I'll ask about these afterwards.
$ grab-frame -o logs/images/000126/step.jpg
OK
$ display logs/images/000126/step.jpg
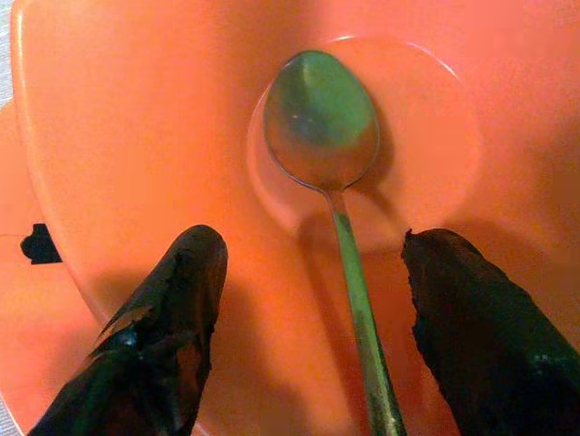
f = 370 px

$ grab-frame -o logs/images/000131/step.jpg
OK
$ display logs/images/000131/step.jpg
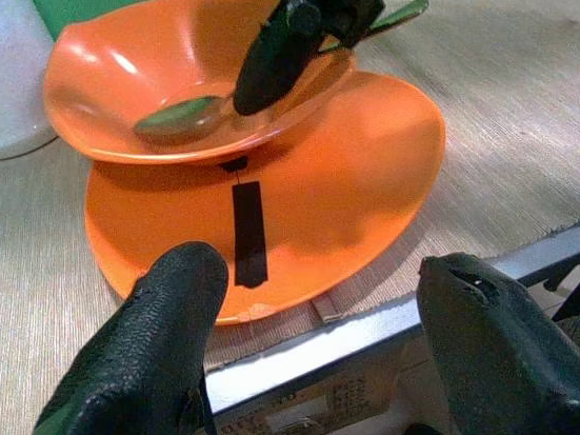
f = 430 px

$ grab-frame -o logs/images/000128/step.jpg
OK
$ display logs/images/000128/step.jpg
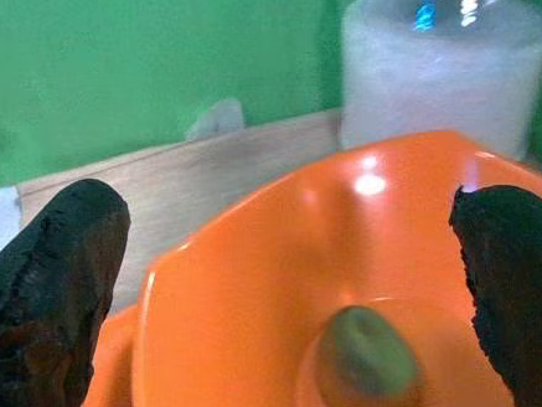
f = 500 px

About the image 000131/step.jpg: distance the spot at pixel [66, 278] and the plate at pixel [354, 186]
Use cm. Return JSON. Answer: {"value_cm": 17.3}
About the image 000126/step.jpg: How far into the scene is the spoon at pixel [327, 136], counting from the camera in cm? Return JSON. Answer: {"value_cm": 13.3}
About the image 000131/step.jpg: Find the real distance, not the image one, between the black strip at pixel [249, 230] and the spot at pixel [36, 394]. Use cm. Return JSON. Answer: {"value_cm": 13.1}
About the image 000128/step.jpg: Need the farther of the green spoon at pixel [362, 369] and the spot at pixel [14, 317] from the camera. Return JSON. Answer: {"value": "green spoon at pixel [362, 369]"}
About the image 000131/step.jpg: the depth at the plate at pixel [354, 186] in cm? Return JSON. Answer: {"value_cm": 25.1}
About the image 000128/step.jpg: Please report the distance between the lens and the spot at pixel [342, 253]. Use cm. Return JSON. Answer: {"value_cm": 23.5}
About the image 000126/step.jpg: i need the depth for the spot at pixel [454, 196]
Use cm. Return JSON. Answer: {"value_cm": 13.7}
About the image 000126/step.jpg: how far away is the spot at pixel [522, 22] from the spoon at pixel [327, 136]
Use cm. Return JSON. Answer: {"value_cm": 7.7}
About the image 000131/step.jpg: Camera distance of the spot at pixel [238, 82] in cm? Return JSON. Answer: {"value_cm": 24.3}
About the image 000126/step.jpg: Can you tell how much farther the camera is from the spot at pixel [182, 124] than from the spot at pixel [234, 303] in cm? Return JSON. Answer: {"value_cm": 2.1}
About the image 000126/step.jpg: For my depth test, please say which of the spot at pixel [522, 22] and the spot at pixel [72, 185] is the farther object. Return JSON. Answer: {"value": "spot at pixel [522, 22]"}
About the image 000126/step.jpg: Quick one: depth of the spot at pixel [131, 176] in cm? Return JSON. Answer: {"value_cm": 11.3}
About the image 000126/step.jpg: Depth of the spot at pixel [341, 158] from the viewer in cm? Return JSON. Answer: {"value_cm": 13.4}
